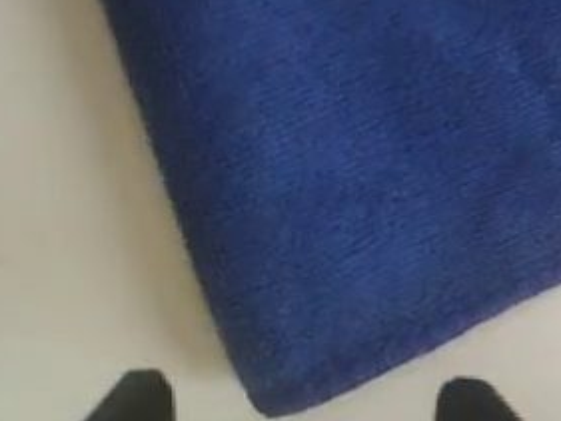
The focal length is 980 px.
> Now find how far point 522,354 is from the towel @ 508,50. Measure in inches.
approx 2.3 inches
> what is distance of the towel @ 508,50 to the camera
Measure in inches.
About 6.5 inches.
> Point 222,28 vs point 522,354, which is nearer the lens?
Should be point 222,28.
